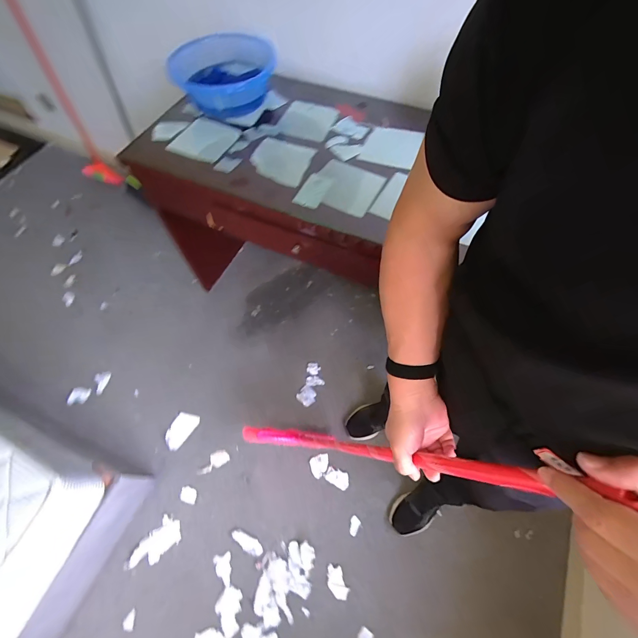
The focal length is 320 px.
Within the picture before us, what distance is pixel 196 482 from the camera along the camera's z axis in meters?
1.212

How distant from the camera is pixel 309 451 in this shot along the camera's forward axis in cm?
123.6

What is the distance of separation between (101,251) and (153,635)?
1756 mm

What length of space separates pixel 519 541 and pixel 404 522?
15.42 inches

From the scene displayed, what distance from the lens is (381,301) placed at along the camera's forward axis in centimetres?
42.8

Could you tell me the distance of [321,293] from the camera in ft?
5.301

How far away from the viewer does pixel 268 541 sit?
3.633ft

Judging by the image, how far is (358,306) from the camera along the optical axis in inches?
61.69

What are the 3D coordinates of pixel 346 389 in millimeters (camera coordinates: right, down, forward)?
(115, 299, 1355)

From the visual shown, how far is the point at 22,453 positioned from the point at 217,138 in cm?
106.4

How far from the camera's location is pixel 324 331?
1489 mm

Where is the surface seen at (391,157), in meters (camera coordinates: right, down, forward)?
(0.209, -0.463, 0.920)

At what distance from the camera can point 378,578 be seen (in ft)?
3.502

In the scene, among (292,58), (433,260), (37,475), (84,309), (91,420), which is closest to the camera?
(433,260)

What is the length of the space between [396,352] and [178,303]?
137.8 centimetres

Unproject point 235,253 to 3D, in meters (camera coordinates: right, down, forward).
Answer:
(-0.415, -0.326, 1.604)

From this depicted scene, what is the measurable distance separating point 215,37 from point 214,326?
1123mm

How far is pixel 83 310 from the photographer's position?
1644mm

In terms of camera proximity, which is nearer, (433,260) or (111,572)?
(433,260)

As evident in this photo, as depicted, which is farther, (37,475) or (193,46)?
(193,46)

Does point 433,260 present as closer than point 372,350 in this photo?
Yes

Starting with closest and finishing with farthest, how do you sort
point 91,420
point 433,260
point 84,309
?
1. point 433,260
2. point 91,420
3. point 84,309

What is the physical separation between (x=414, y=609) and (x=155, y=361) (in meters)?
1.394
